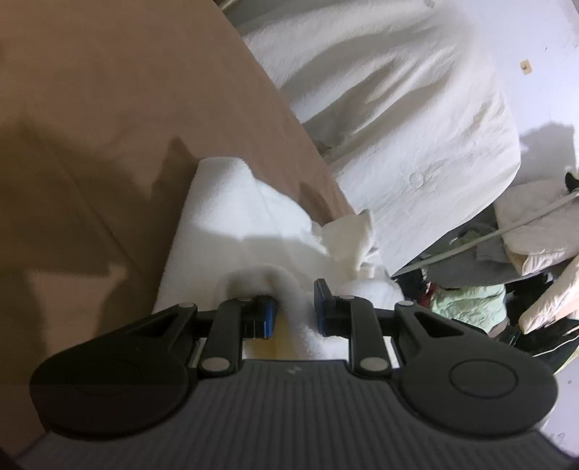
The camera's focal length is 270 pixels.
camera range gap pixel (278, 67) over pixel (232, 337) (inches)	18.4
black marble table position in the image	Black marble table not visible
camera range to pixel (281, 417) (inches)	1.9
the brown table near (109, 109) depth (inches)	5.8
